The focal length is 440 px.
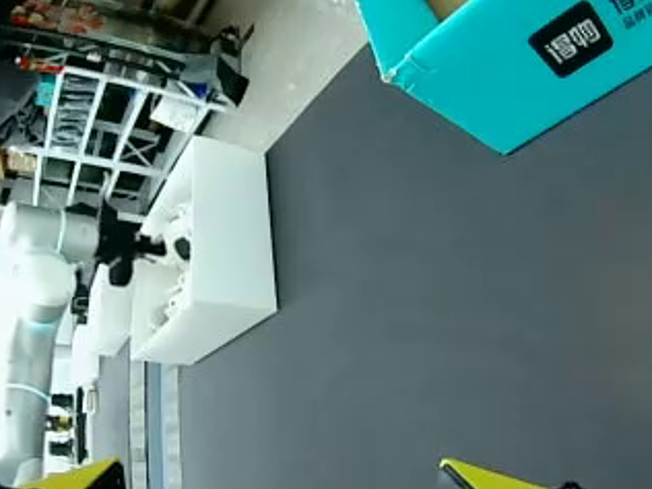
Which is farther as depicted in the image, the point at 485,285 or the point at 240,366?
the point at 240,366

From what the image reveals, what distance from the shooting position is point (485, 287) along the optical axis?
0.37 metres

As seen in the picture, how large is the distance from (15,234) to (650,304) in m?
0.88

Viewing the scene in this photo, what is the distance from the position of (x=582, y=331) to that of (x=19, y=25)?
3.55 m

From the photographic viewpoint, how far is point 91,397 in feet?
7.14

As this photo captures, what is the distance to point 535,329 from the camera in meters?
0.32

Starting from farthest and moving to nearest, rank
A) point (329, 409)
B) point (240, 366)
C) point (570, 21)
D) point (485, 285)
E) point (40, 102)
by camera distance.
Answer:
1. point (40, 102)
2. point (240, 366)
3. point (329, 409)
4. point (485, 285)
5. point (570, 21)

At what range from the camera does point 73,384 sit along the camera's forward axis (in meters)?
3.35

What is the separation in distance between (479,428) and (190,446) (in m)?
0.71

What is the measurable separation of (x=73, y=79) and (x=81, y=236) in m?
2.93

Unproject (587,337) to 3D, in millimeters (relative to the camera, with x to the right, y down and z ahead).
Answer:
(200, 62, 281)

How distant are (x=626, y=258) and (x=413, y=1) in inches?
14.40

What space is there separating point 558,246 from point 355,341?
0.26 meters

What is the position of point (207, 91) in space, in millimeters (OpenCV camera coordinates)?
(-934, -1279, 3318)

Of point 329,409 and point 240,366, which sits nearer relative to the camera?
point 329,409

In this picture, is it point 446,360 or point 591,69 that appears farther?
point 446,360

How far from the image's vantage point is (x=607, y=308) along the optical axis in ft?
0.90

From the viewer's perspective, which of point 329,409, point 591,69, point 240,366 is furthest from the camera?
point 240,366

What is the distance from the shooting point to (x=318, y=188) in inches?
24.48

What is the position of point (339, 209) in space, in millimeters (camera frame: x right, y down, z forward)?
(18, -46, 570)

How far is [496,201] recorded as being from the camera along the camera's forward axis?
0.38 metres

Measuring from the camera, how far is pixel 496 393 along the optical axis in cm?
33.3

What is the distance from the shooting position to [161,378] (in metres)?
1.07
